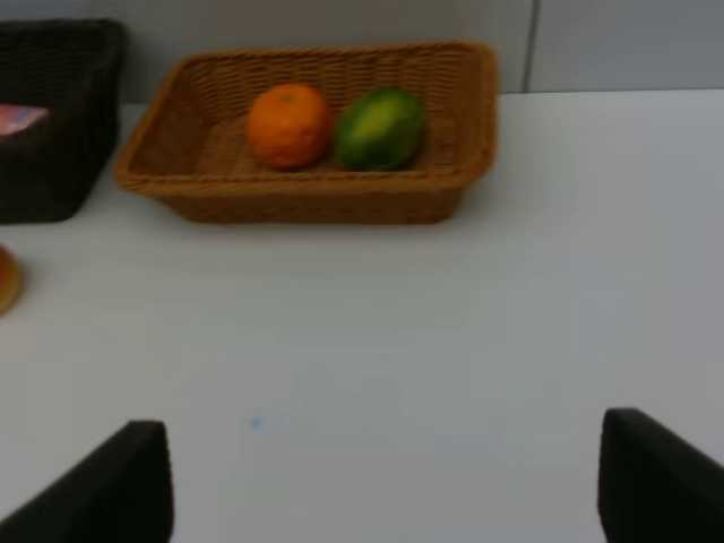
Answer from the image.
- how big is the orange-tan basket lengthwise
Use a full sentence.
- In the real world, the longest dimension of the orange-tan basket is about 0.286m.
